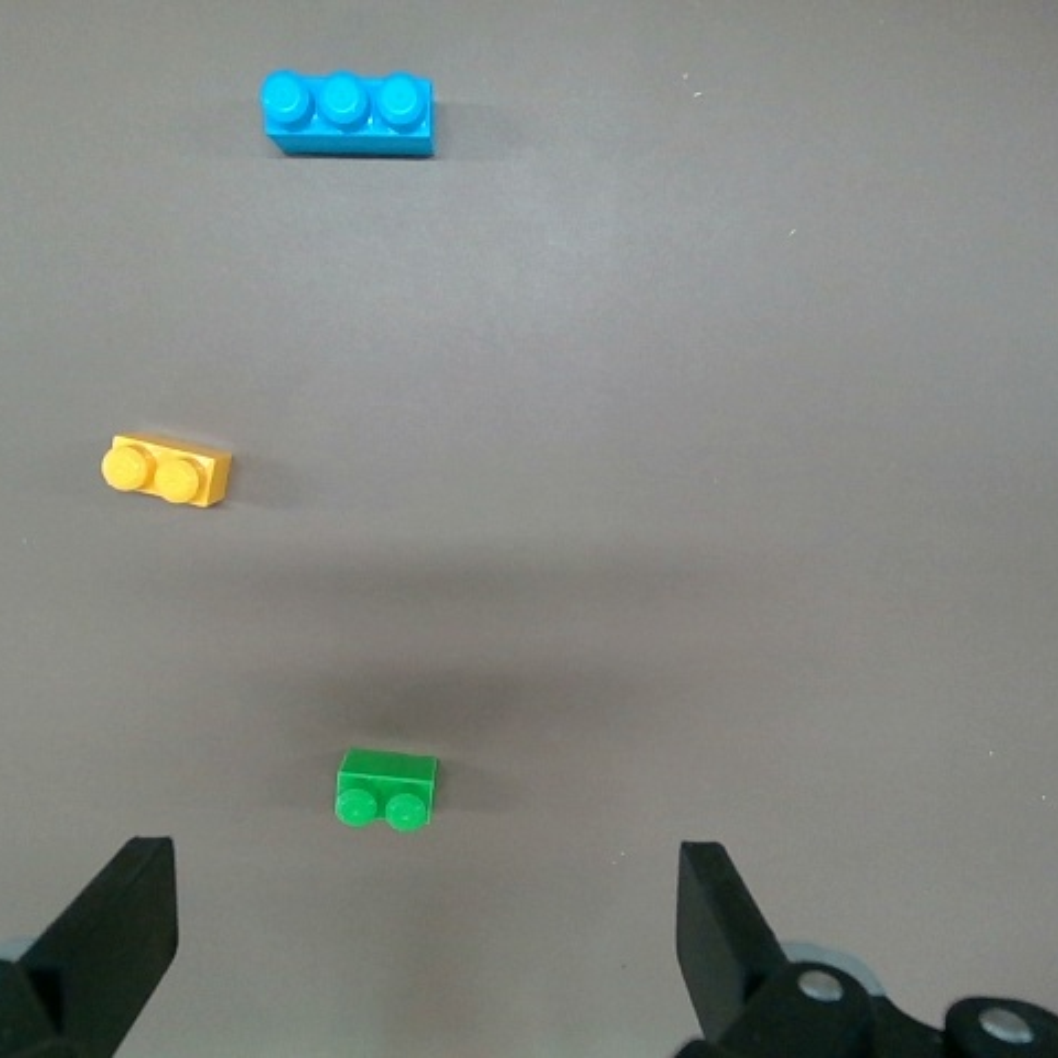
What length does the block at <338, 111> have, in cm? 9.3
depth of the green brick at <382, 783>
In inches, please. 21.9
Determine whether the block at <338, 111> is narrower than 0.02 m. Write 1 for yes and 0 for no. 0
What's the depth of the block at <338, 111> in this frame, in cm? 47.0
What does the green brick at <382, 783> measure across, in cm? 6.1
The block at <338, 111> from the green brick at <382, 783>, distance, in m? 0.405
